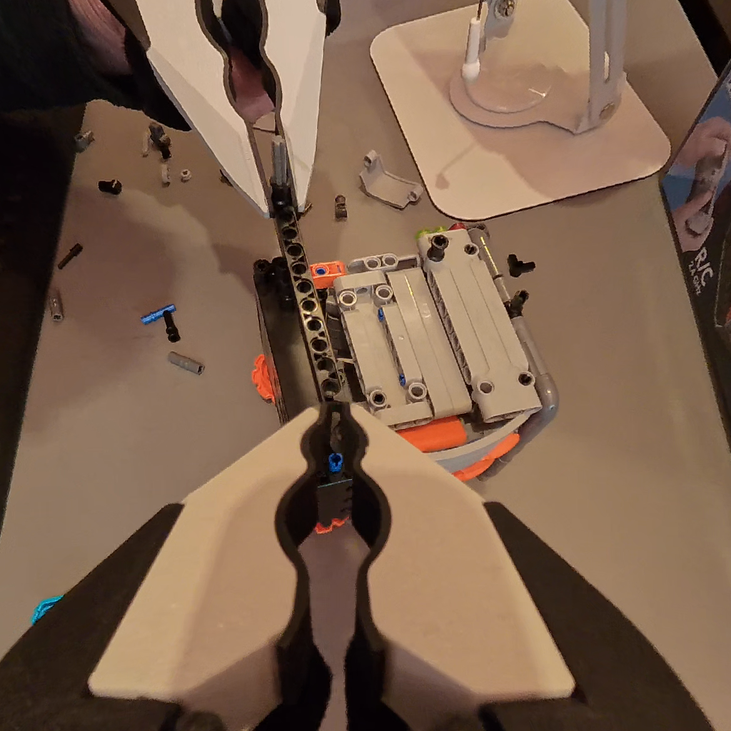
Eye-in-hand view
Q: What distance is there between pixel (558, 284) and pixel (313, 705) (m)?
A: 0.287 m
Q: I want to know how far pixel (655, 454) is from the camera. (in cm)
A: 28.0 cm
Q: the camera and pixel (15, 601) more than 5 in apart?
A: Yes
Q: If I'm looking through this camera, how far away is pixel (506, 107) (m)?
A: 0.417 m
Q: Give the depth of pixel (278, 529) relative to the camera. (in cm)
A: 8.4 cm
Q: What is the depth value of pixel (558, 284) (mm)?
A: 344 mm
